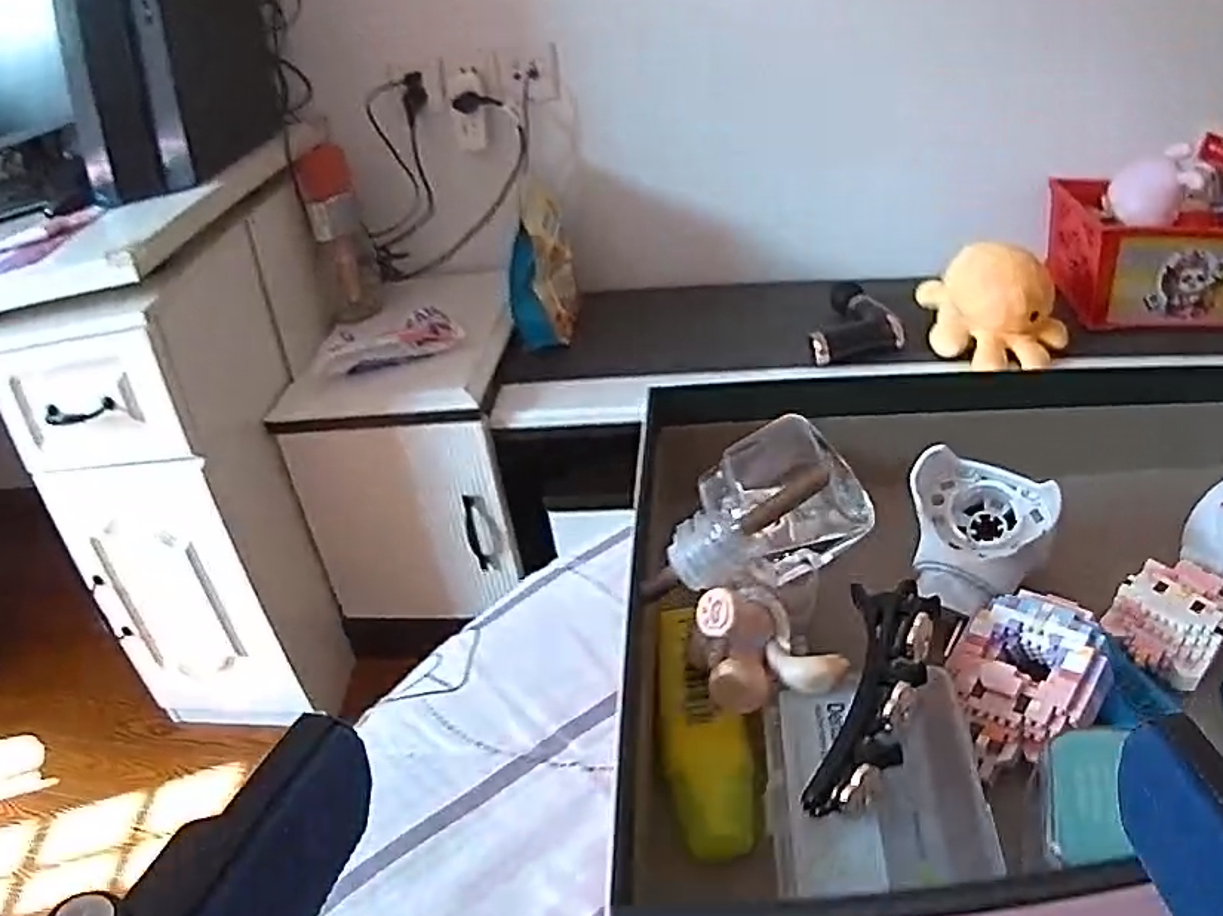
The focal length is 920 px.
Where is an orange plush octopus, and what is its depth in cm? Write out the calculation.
Pixel: (995, 300)
Edge pixels: (928, 332), (1054, 291)
Size in the image = √((1054 − 928)² + (332 − 291)²) = 133 px
Actual size ≈ 17.1 cm
Distance = focal length × actual size ÷ size in the image = 920 × 17.1 ÷ 133 = 118.3 cm
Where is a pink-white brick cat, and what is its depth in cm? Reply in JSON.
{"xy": [1173, 618], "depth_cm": 28.1}
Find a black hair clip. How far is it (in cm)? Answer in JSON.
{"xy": [876, 700], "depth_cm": 24.4}
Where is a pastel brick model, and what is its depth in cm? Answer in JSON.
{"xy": [1017, 670], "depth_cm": 26.4}
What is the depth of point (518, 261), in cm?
114.7
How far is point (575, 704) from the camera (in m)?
0.302
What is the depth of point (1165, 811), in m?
0.092
